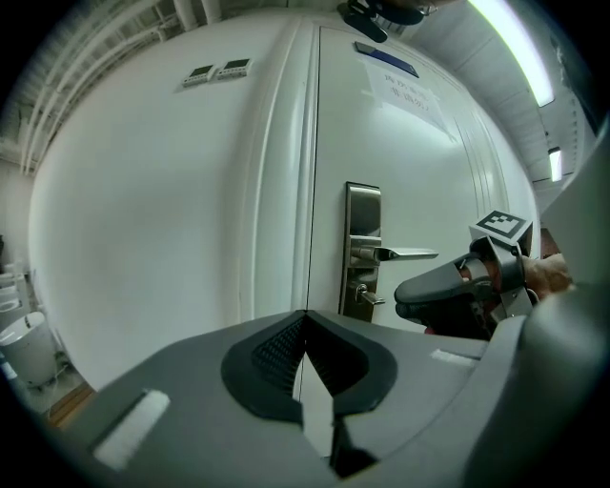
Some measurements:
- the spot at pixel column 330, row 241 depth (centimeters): 24.9
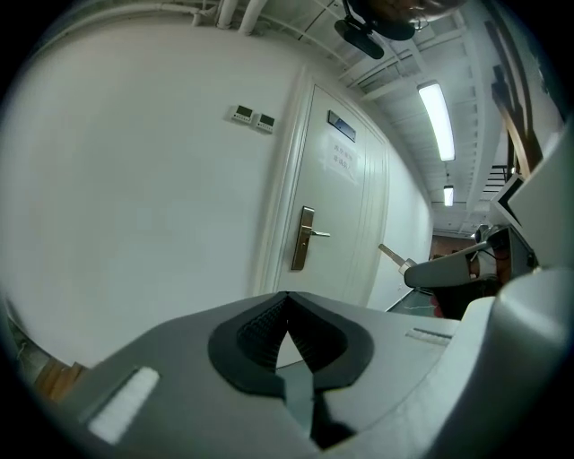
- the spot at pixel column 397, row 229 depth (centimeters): 133.6
